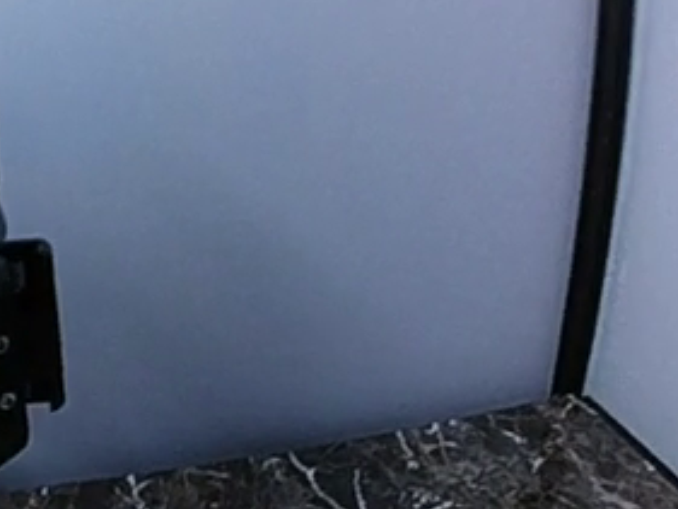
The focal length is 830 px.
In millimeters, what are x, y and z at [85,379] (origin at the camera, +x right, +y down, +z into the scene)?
(-239, 119, 751)

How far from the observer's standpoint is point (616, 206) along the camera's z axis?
2.935ft

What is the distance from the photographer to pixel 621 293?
0.90 m

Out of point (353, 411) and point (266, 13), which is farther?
point (353, 411)

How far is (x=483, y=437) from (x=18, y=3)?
0.62 meters

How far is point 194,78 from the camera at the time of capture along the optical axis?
69.7 cm

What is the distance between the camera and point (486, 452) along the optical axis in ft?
2.71

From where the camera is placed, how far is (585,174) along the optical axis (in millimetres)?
901

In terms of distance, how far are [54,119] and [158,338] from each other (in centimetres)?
23.2

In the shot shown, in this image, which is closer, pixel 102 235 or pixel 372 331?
pixel 102 235

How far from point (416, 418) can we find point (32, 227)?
0.47m

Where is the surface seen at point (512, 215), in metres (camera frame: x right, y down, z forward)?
(0.188, -0.042, 0.883)

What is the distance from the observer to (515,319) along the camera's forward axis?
0.93 m

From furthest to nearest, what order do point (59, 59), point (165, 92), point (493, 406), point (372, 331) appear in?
1. point (493, 406)
2. point (372, 331)
3. point (165, 92)
4. point (59, 59)

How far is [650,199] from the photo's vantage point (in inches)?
33.17

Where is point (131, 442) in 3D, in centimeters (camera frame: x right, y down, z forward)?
(-20.5, 18.9, 79.3)

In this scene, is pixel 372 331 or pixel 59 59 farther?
pixel 372 331

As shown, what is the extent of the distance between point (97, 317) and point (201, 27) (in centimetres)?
27.9

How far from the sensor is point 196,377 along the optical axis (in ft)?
2.61

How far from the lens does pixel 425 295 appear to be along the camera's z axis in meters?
0.87

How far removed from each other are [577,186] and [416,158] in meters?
0.22

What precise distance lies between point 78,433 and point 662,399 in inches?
23.93

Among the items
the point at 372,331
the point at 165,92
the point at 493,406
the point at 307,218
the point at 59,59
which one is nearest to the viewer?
the point at 59,59
